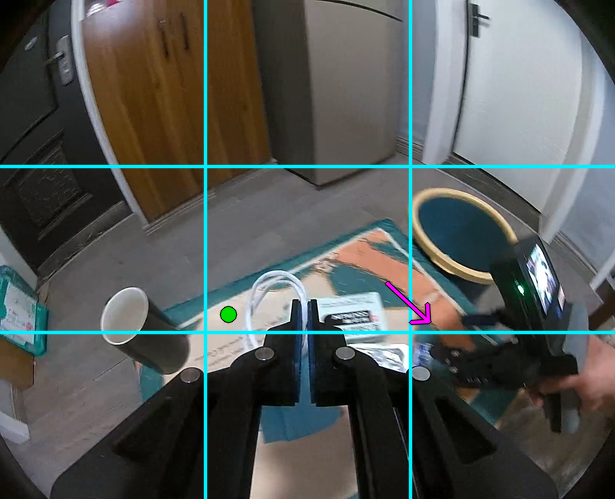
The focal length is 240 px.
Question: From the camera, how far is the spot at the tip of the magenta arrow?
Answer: 0.299m.

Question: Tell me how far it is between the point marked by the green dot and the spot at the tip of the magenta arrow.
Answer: 0.293m.

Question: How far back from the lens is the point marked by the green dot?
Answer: 0.331m.

